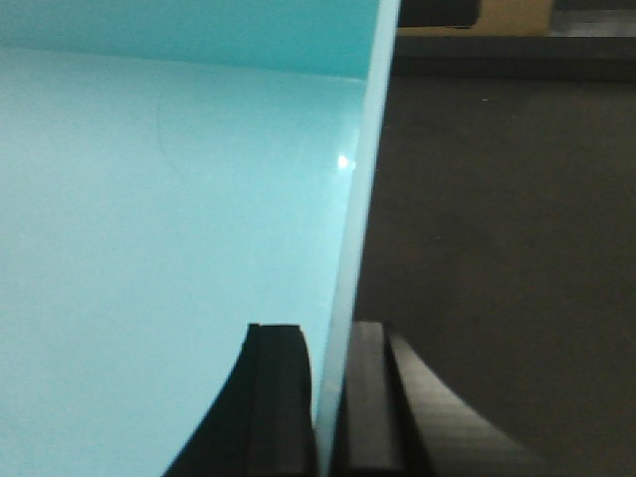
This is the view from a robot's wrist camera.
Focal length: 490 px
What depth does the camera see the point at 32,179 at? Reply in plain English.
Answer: From where the picture was taken, the point at 32,179 is about 22.2 centimetres away.
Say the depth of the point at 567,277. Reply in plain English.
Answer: The point at 567,277 sits 57.9 centimetres from the camera.
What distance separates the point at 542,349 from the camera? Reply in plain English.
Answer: The estimated depth of the point at 542,349 from the camera is 51.8 centimetres.
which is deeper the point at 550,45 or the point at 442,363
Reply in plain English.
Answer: Of the point at 550,45 and the point at 442,363, the one sitting further away is the point at 550,45.
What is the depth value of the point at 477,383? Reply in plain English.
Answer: The camera sees the point at 477,383 at a depth of 50.1 centimetres.
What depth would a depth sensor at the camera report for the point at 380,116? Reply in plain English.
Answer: The distance between the lens and the point at 380,116 is 13.4 centimetres.
